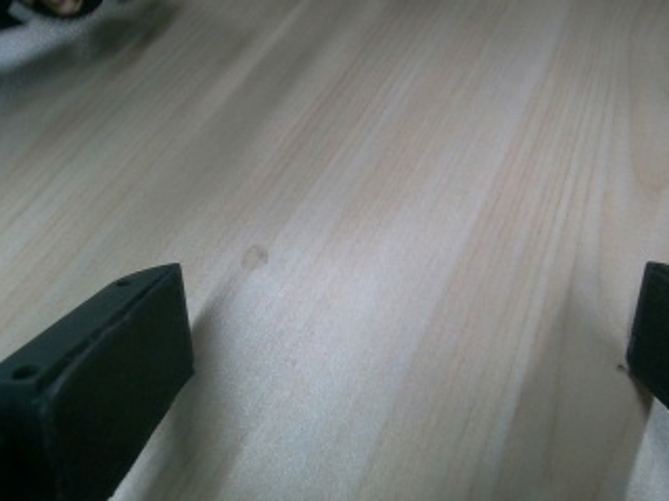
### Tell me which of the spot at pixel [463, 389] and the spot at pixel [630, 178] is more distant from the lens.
The spot at pixel [630, 178]

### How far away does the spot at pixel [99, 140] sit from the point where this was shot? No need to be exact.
13 centimetres

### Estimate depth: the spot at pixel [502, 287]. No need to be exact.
10 centimetres

